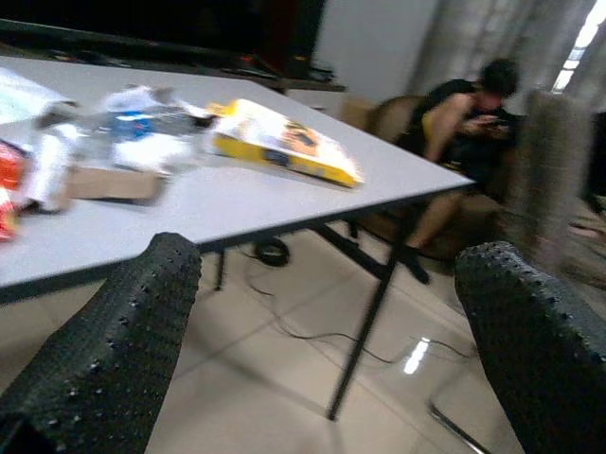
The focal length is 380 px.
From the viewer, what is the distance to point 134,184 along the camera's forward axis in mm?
363

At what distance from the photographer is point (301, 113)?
33.96 inches

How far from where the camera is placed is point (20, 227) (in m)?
0.29

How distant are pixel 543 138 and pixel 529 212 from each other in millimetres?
168

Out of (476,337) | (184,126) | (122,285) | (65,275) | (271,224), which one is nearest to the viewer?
(122,285)

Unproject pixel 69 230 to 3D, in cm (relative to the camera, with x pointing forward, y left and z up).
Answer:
(30.2, 18.5, -0.8)

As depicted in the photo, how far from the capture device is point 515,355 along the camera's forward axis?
0.08 m

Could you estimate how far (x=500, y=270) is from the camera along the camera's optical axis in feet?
0.27

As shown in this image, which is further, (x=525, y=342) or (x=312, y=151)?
(x=312, y=151)

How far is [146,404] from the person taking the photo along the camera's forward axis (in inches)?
2.72

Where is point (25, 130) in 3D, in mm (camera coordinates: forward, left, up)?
(372, 270, 86)

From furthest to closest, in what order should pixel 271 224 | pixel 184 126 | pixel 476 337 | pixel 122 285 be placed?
pixel 184 126 → pixel 271 224 → pixel 476 337 → pixel 122 285

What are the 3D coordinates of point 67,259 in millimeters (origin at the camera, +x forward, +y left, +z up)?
(272, 168, -28)

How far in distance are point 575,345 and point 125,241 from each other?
0.31 metres

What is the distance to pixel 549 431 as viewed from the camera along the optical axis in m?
0.07

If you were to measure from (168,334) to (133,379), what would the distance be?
0.01 metres

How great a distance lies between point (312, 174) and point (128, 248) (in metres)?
0.27

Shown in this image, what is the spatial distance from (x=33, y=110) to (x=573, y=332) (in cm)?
54.4

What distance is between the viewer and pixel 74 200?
337 mm

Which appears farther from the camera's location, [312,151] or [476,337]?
[312,151]

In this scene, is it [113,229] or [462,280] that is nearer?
[462,280]

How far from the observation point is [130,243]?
0.31 metres

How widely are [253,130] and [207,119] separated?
0.12 m
